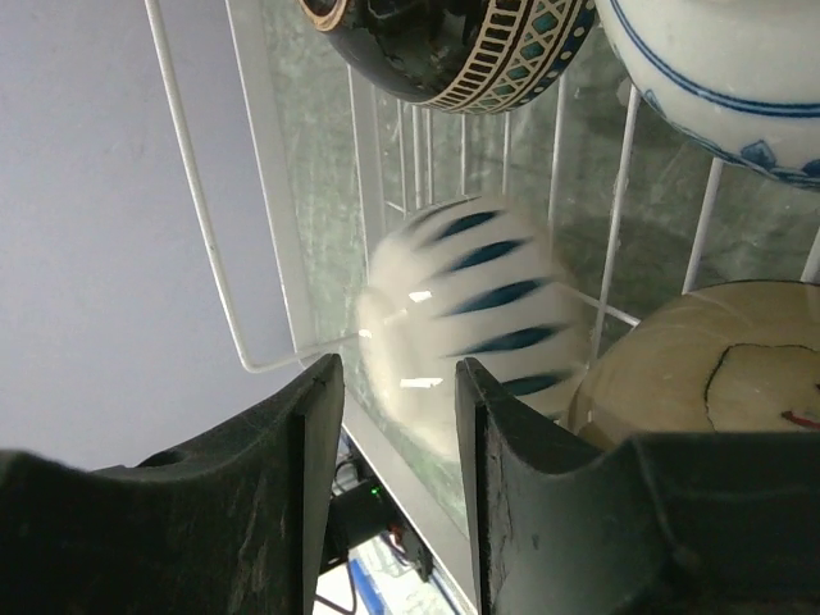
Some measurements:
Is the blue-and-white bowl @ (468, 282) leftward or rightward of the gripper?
right
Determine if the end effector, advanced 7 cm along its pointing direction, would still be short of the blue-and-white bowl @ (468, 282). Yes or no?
no
